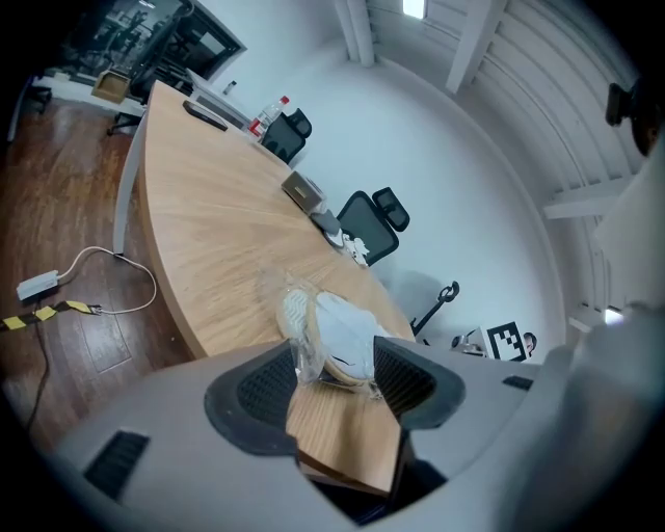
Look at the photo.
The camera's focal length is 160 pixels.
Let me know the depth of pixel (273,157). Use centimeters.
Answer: It's 65.8 cm away.
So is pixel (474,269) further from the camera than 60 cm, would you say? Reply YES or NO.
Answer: YES.
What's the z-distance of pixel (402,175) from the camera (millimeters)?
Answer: Close to 1394 mm.
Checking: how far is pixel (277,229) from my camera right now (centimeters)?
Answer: Roughly 25.4 cm from the viewpoint.
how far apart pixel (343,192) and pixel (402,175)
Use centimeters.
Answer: About 64.0 cm.
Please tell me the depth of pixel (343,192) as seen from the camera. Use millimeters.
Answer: The camera is 1580 mm from pixel (343,192).
